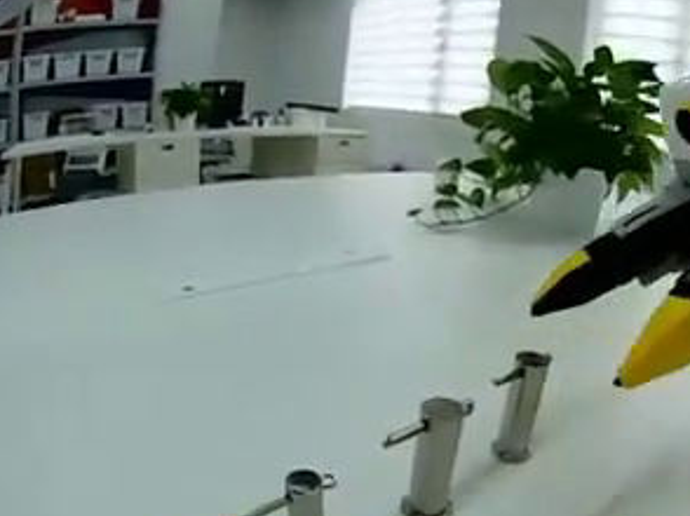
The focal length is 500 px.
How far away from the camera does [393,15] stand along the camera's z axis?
12.473 feet

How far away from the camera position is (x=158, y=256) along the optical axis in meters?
0.589

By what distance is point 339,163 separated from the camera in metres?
3.408

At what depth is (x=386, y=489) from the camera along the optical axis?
240mm

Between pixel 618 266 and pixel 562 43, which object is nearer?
pixel 618 266

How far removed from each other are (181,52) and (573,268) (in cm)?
540.7

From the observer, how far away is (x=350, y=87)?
14.261 feet

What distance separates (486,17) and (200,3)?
3290 millimetres

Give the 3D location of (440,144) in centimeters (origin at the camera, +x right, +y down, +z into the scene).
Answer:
(66.1, -82.5, 346.5)

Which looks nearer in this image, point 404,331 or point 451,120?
point 404,331

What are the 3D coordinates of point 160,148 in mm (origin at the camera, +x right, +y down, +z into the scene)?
(-1105, -662, 2783)

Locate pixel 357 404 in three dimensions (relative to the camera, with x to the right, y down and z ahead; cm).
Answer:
(0.7, 9.5, 31.6)

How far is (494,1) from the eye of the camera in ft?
9.642

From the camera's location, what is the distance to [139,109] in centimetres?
468.7

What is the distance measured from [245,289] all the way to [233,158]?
13.651 feet

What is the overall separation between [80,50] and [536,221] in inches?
193.61

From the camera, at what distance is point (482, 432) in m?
0.288

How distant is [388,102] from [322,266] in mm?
3634

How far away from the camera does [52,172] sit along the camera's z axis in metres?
4.114

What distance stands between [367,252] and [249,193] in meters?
0.442

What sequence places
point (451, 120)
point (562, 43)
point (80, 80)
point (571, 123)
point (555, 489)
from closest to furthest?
point (555, 489) < point (571, 123) < point (562, 43) < point (451, 120) < point (80, 80)

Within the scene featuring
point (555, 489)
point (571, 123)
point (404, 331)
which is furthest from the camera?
point (571, 123)

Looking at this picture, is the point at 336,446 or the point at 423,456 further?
the point at 336,446
